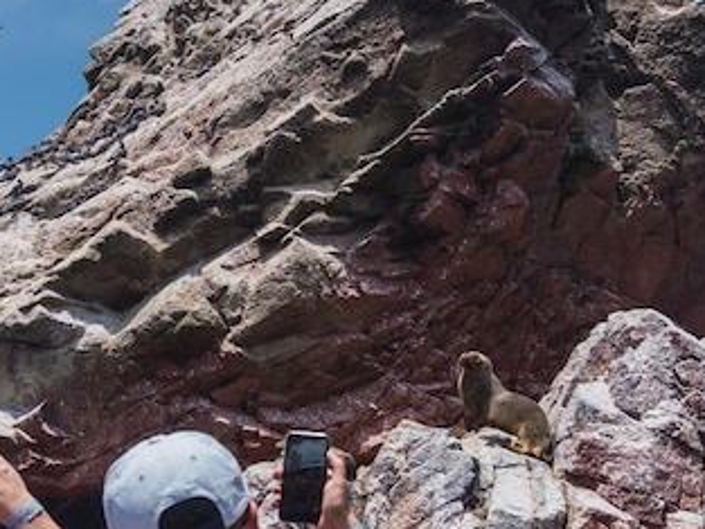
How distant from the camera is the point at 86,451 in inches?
548

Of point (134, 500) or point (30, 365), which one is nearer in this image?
point (134, 500)

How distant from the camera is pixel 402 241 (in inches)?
602

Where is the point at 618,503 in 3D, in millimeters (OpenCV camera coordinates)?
(1797, 1620, 7108)

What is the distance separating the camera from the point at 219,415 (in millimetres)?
14337

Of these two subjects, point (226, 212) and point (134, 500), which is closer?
point (134, 500)

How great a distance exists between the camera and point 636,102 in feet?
59.9

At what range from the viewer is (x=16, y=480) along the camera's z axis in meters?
3.64

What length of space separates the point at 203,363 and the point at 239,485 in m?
11.5

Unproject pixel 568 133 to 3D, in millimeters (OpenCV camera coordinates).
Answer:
(3441, -2089, 17005)

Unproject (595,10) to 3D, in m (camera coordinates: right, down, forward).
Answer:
(4.22, -4.43, 18.57)

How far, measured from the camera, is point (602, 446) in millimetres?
7500

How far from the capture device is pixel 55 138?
68.1ft

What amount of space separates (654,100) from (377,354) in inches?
279

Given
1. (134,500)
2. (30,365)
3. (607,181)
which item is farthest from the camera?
(607,181)

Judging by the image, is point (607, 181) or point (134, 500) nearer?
point (134, 500)

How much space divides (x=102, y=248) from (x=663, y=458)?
346 inches

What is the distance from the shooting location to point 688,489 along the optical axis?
7314 millimetres

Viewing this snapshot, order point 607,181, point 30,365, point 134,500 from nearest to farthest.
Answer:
point 134,500
point 30,365
point 607,181

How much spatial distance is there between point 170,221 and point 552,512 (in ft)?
29.2

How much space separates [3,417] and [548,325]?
8.63 m

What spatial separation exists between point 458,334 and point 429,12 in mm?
4659

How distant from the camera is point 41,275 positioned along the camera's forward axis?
47.4 ft
